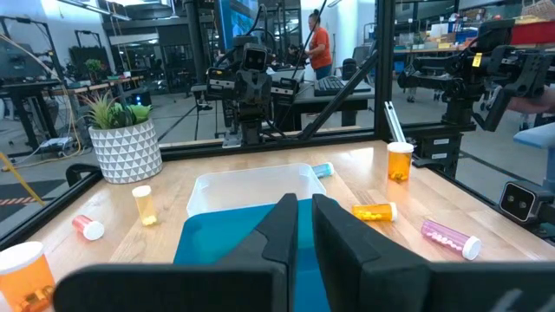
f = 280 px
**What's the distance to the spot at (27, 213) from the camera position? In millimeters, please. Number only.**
2294

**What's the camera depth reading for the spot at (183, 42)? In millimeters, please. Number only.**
5385

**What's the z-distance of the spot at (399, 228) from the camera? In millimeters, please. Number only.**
396

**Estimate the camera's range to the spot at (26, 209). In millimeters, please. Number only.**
2368

